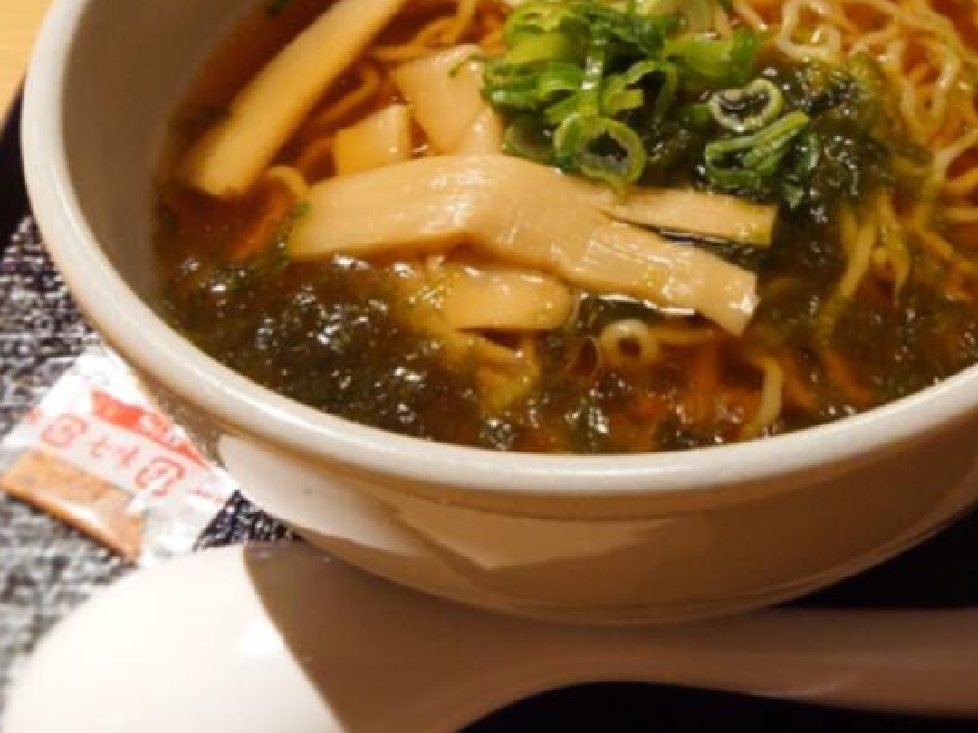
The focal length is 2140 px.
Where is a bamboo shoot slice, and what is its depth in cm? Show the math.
Location: (518, 232)
Endpoints: (312, 189), (754, 283)
Size in the image = sqrt((754 - 312)^2 + (283 - 189)^2) = 452 px
Actual size: about 7.0 cm
Distance = focal length * actual size / size in the image = 2140 * 7.0 / 452 = 33.1 cm
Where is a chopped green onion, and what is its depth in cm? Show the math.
Location: (600, 149)
Endpoints: (555, 133), (643, 165)
Size in the image = sqrt((643 - 555)^2 + (165 - 133)^2) = 94 px
Actual size: about 1.5 cm
Distance = focal length * actual size / size in the image = 2140 * 1.5 / 94 = 34.1 cm
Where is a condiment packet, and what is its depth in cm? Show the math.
Location: (111, 464)
Endpoints: (26, 413), (209, 522)
Size in the image = sqrt((209 - 26)^2 + (522 - 413)^2) = 213 px
Actual size: about 3.2 cm
Distance = focal length * actual size / size in the image = 2140 * 3.2 / 213 = 32.2 cm
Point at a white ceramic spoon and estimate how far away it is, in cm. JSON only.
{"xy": [415, 670], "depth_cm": 29.0}
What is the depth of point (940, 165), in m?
0.35
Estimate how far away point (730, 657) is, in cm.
29.2
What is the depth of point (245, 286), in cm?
32.6
